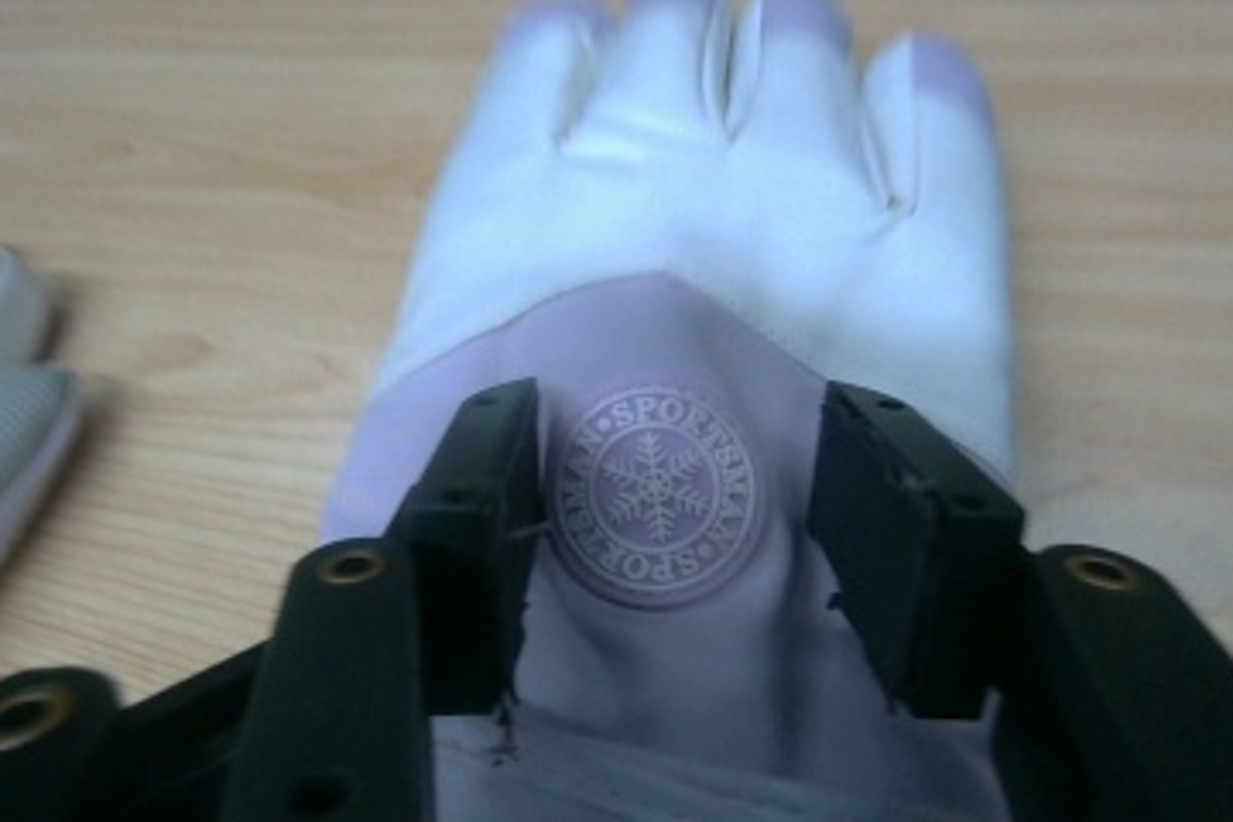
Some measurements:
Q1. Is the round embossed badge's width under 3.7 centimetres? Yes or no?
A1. Yes.

